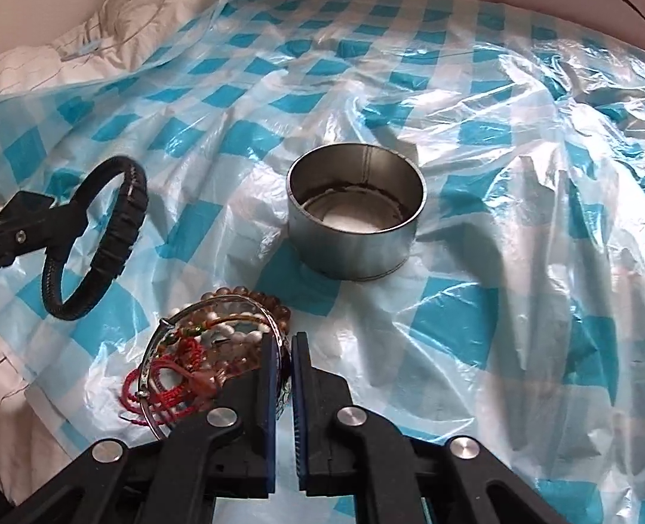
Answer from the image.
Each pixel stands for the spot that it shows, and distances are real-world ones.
The segment joining the spot at pixel (135, 101) and the spot at pixel (468, 434) has a length of 54.6 cm.
Weighing the spot at pixel (331, 386) against the spot at pixel (466, 235) for camera distance, the nearer is the spot at pixel (331, 386).
Measured from the camera, the spot at pixel (197, 245) is 27.1 cm away.
